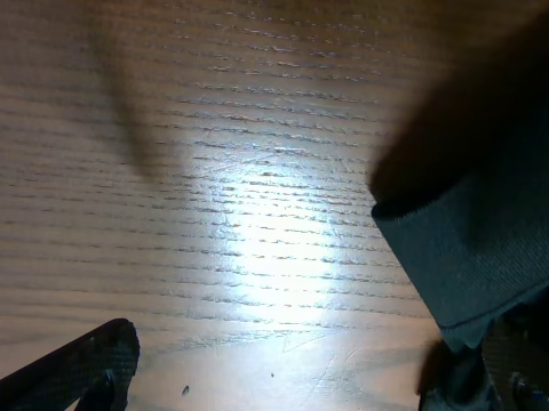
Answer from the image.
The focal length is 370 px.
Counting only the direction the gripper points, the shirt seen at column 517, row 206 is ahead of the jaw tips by 3cm.
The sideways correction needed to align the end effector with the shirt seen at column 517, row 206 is 6cm to the right.
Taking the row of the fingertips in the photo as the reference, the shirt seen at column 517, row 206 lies above it.
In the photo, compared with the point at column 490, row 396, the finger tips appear higher.
